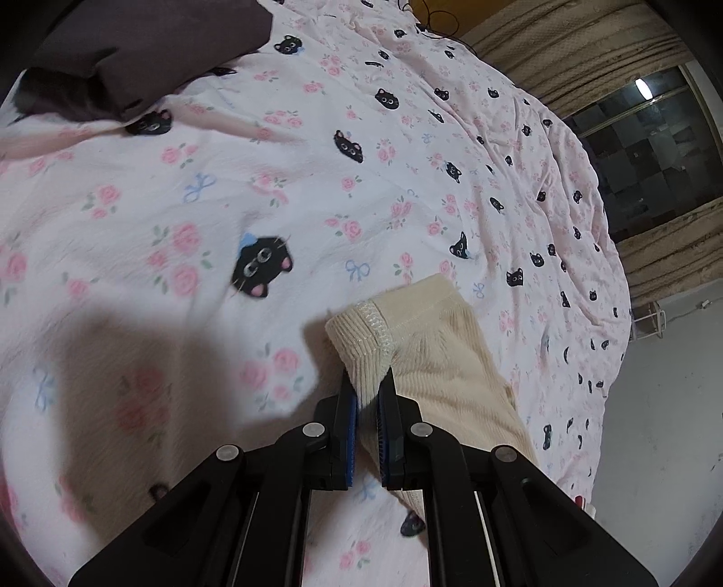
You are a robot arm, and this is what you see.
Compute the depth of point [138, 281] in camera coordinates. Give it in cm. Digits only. 8.3
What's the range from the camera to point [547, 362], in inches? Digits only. 12.3
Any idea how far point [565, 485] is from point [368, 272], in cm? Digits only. 50.4
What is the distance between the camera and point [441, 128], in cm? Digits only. 35.4
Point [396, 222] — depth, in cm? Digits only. 19.3
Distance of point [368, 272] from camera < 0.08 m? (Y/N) N
